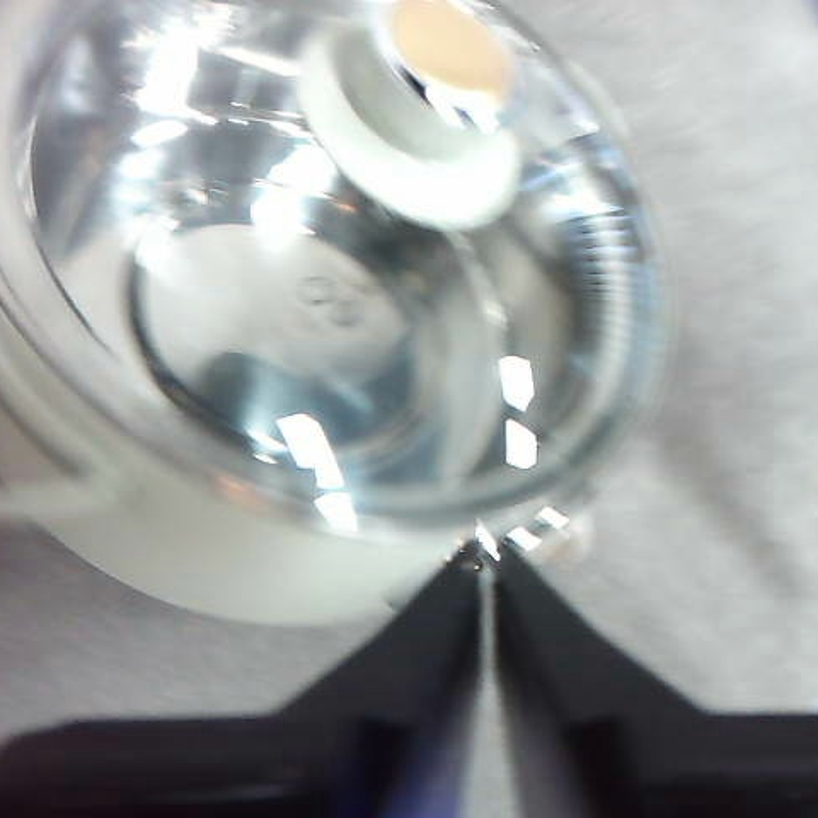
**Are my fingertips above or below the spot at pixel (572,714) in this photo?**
above

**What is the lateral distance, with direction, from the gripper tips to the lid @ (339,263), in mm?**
left 73 mm

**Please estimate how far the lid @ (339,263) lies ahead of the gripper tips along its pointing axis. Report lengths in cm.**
27.1 cm

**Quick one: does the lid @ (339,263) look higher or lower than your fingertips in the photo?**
higher

